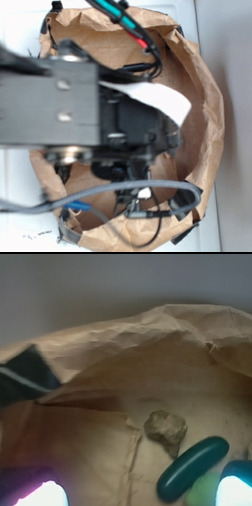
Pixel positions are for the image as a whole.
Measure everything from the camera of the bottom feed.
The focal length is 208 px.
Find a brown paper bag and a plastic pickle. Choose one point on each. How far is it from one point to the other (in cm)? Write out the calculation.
Brown paper bag: at (207, 336), depth ≈ 11.7 cm
Plastic pickle: at (192, 468), depth ≈ 16.5 cm
Difference across the image ≈ 8.9 cm
Depth difference = 16.5 − 11.7 = 4.8 cm
Total distance = √(difference across the image² + depth difference²) = √(8.9² + 4.8²) = 10.1 cm
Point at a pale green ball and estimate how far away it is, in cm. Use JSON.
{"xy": [204, 496], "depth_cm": 15.5}
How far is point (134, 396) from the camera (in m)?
0.20
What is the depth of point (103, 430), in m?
0.19
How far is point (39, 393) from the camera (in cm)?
9.4
